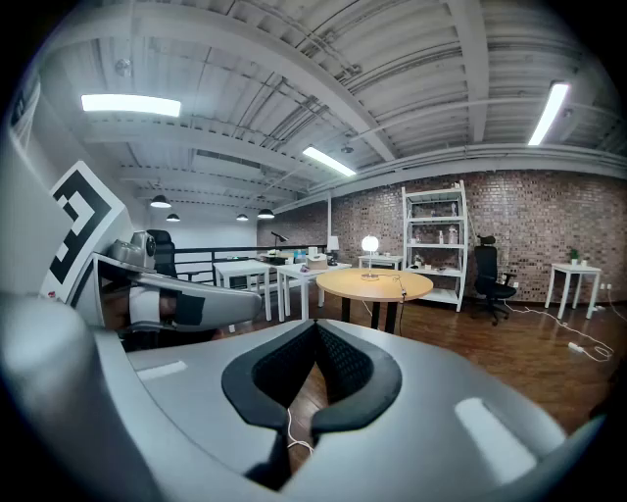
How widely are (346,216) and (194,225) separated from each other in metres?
5.758

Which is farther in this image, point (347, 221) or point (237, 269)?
point (347, 221)

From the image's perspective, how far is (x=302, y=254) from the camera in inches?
92.71

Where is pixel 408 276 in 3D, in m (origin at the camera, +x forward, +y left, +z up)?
(1.205, -0.840, -0.264)

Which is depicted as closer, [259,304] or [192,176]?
[259,304]

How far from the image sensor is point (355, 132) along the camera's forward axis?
2160mm

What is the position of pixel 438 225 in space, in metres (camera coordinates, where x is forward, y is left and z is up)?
(2.284, -2.295, 0.429)

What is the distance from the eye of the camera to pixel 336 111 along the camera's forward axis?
4.623ft

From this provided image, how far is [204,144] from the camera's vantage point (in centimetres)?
183.9

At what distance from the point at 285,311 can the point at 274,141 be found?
299.3 centimetres

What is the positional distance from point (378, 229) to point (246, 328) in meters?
3.151

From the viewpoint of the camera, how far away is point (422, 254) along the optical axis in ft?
8.221

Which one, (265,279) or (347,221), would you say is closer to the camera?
(265,279)

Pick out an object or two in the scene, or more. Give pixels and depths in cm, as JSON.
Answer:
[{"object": "lamp", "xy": [370, 245], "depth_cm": 110.0}]

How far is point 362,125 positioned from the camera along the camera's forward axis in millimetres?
1635

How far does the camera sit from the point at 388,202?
302.3 centimetres

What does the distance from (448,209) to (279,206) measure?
18.832 feet

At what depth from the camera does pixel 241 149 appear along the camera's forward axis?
2.295m
